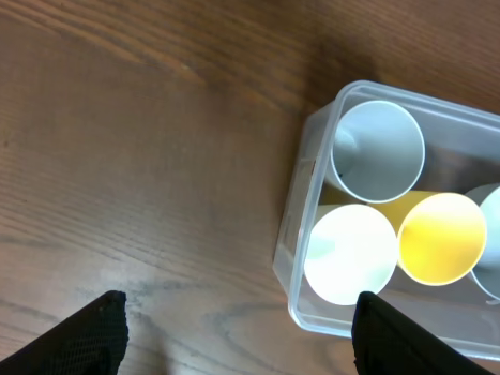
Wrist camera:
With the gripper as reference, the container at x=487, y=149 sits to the right.
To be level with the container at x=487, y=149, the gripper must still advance ten inches.
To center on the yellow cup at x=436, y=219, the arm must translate right.
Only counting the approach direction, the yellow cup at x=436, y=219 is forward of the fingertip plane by seven inches.
